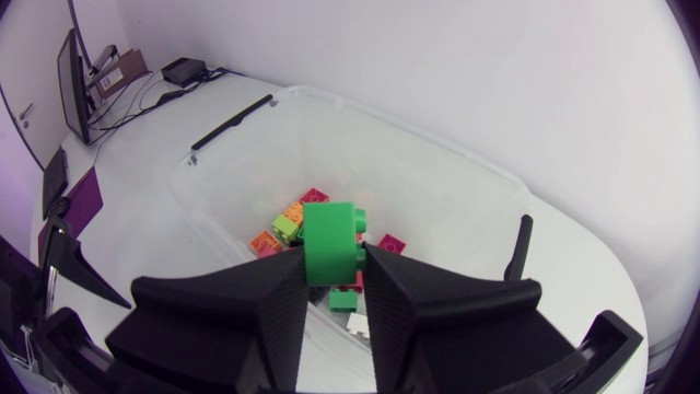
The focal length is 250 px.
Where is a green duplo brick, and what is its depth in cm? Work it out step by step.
Location: (329, 243)
Edges: (331, 201), (331, 286)
Size in pixels = 286 - 201 = 85 px
Real size ≈ 3.3 cm
Distance from the camera = focal length · real size / size in pixels = 250 · 3.3 / 85 = 9.7 cm
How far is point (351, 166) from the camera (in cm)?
29.3
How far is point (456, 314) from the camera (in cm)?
3.8
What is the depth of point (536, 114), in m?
0.31
